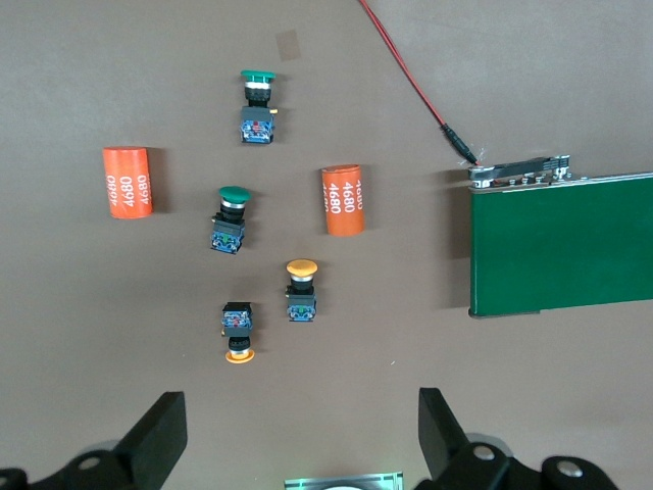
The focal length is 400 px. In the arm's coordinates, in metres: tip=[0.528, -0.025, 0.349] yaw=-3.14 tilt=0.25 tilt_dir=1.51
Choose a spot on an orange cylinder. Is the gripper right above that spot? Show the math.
Orange cylinder: at (126, 162)
Spot straight below the gripper: (324, 212)
Offset right in the picture ≈ -0.225 m
Offset up in the picture ≈ 0.062 m
Picture right, in the arm's axes = (cos(yaw), sin(yaw)) = (cos(-3.14), sin(-3.14)) = (-1.000, -0.002)
Picture up, in the arm's axes = (-sin(yaw), cos(yaw)) = (0.002, -1.000)
Move = offset right × picture right + offset up × picture up = -0.225 × (-1.000, -0.002) + 0.062 × (0.002, -1.000) = (0.225, -0.062) m
Goal = tip + move = (0.528, -0.025) + (0.225, -0.062) = (0.753, -0.087) m
Distance to move = √(0.225² + (-0.062)²) = 0.233 m
Lined up (within 0.02 m)? 0.233 ≥ 0.02, so no
